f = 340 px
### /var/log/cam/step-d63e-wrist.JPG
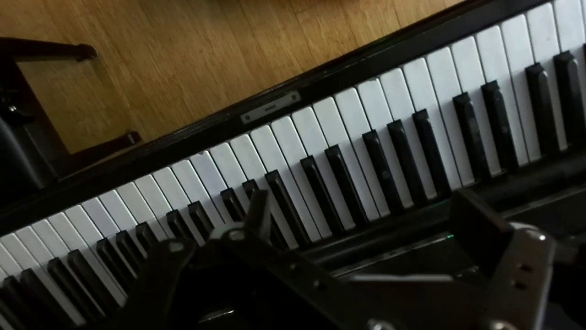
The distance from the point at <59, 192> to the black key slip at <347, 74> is 35.9 cm.
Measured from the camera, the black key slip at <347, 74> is 34.7 cm away.
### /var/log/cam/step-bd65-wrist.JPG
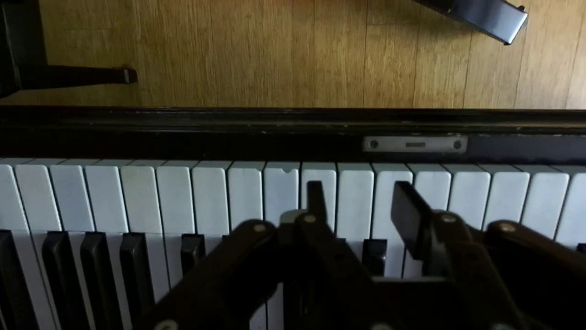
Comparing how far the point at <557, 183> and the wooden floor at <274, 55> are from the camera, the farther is the wooden floor at <274, 55>.
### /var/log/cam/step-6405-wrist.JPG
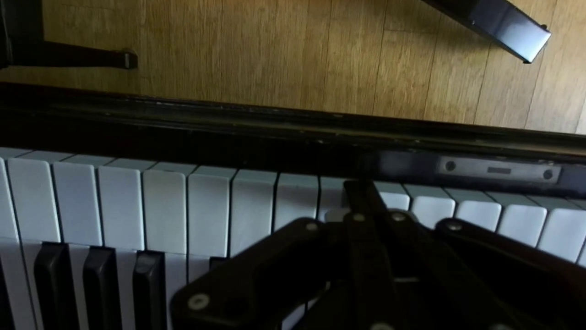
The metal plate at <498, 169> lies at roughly 18.8 cm from the camera.
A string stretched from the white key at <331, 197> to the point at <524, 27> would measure 79.1 cm.
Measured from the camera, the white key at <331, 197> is 17.5 cm away.
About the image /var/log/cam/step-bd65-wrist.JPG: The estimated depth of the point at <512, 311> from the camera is 7.3 cm.
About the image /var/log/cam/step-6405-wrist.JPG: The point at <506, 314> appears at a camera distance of 7.2 cm.
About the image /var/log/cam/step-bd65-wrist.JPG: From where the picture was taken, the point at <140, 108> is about 27.3 cm away.
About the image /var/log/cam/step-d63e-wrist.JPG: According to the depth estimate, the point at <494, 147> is 34.5 cm from the camera.
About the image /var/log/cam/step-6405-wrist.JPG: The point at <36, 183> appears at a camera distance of 17.7 cm.
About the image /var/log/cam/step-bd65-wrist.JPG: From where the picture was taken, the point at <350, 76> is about 91.2 cm away.
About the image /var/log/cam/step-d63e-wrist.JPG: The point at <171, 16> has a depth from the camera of 102.2 cm.
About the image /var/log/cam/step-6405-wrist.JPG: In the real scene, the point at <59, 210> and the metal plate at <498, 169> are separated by 24.2 cm, point to point.
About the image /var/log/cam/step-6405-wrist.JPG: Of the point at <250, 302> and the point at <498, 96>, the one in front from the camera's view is the point at <250, 302>.
